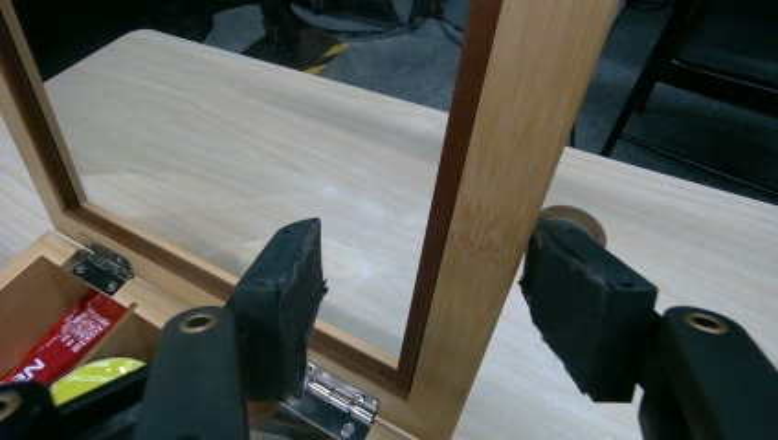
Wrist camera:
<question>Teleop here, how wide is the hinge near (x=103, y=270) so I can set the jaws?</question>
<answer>My estimate is 0.018 m.</answer>
